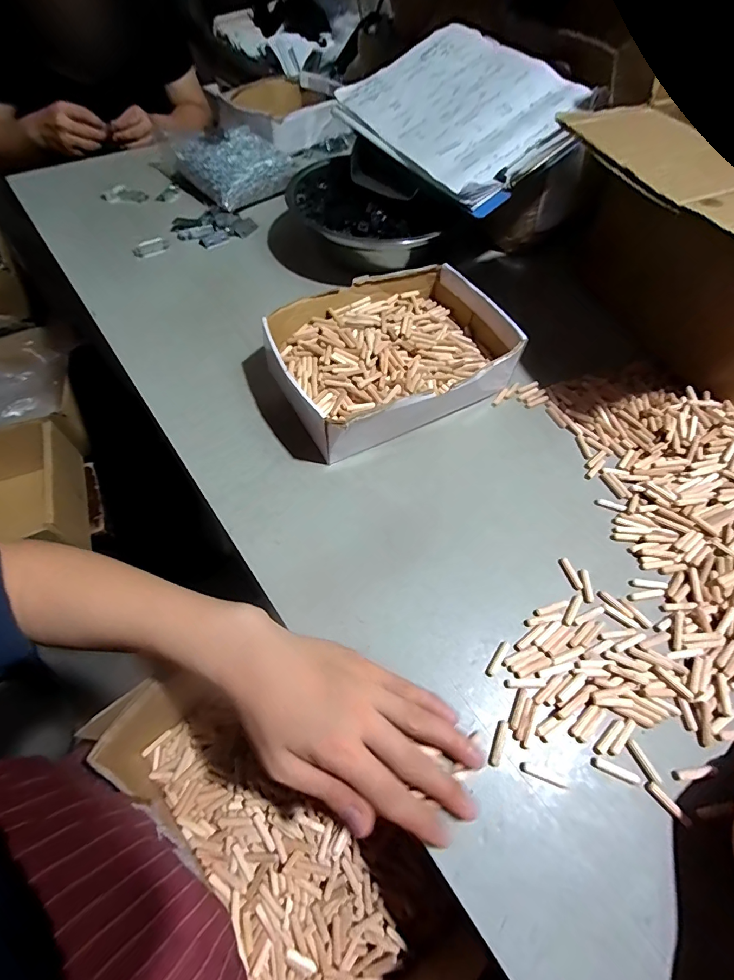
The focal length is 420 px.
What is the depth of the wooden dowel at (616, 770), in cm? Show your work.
Opposite edges: (591, 759), (641, 784)
Real size ≈ 3.8 cm
Size in the image = √((641 − 591)² + (784 − 759)²) = 56 px
Depth = focal length × real size / size in the image = 420 × 3.8 / 56 = 28.5 cm
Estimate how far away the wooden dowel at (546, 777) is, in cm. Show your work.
Opposite edges: (519, 766), (569, 786)
Real size ≈ 3.6 cm
Size in the image = √((569 − 519)² + (786 − 766)²) = 54 px
Depth = focal length × real size / size in the image = 420 × 3.6 / 54 = 28.0 cm
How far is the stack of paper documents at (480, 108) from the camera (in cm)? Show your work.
Opposite edges: (335, 96), (594, 93)
Real size ≈ 33.9 cm
Size in the image = √((594 − 335)² + (96 − 93)²) = 259 px
Depth = focal length × real size / size in the image = 420 × 33.9 / 259 = 55.0 cm
